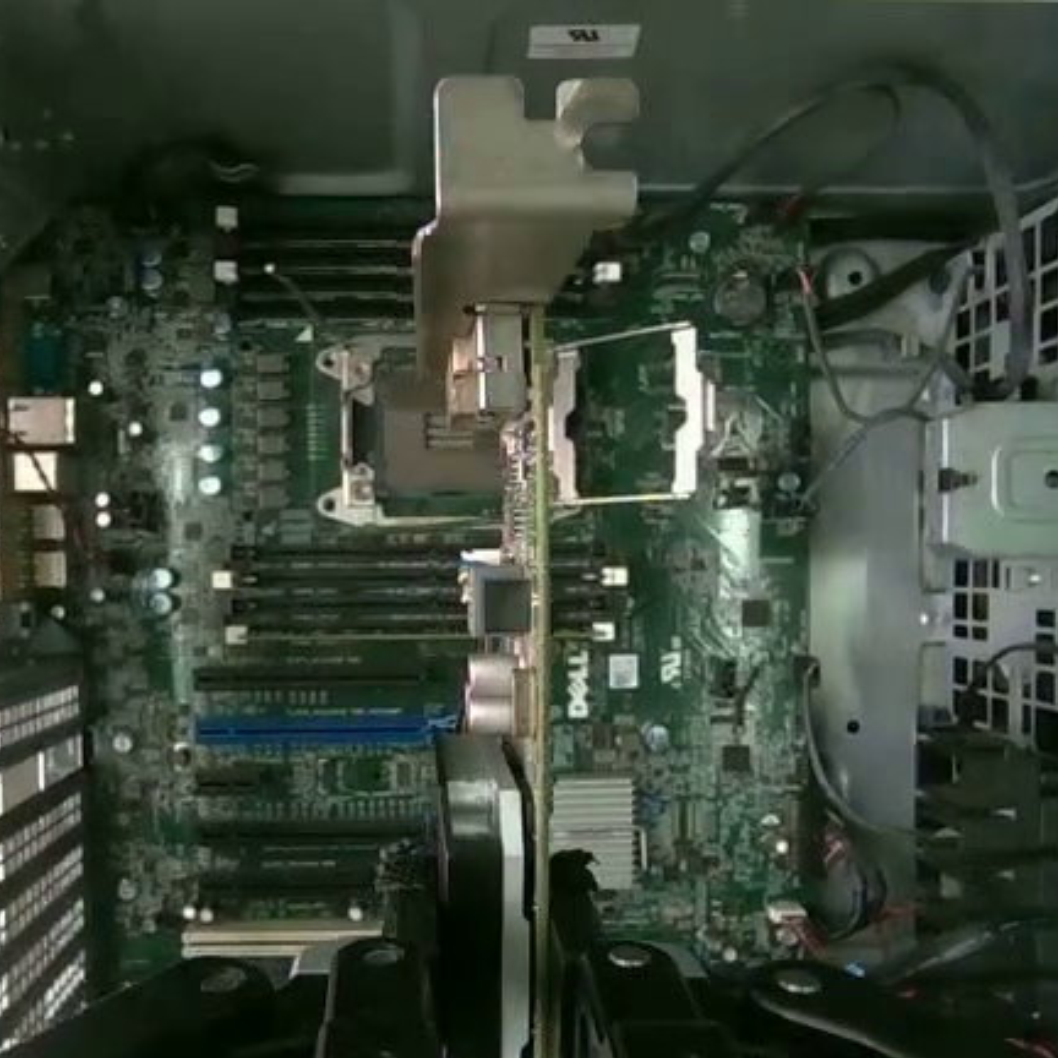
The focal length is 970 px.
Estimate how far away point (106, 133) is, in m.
0.324
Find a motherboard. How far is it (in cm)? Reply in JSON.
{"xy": [265, 525], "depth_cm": 37.8}
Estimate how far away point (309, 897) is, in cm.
38.2
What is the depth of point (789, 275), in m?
0.377
